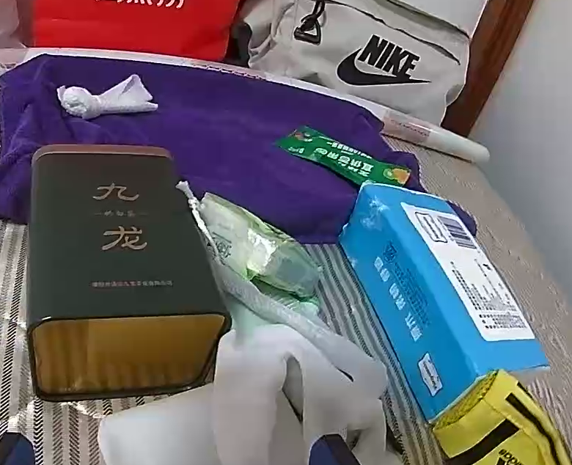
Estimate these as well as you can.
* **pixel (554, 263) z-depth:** 26.0in
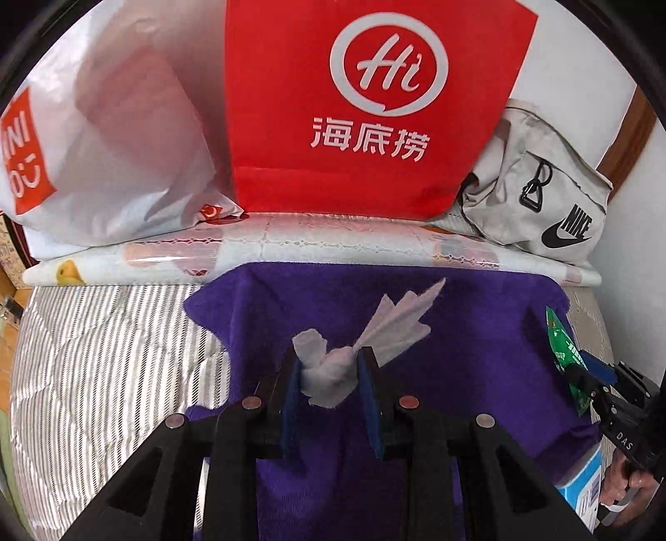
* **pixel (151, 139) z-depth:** 4.8in
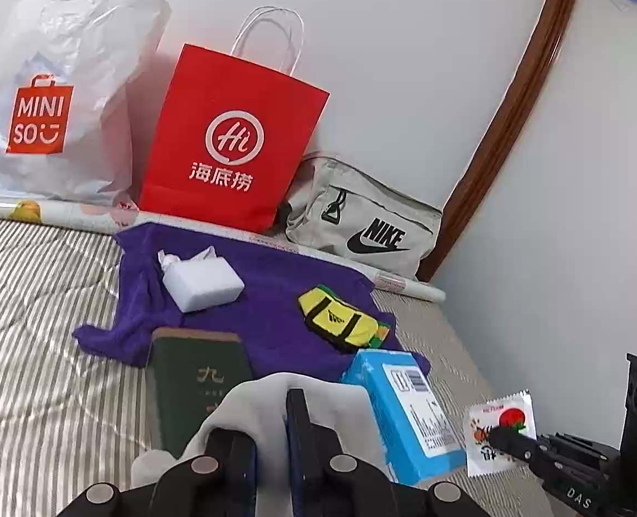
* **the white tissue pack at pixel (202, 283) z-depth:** 13.5in
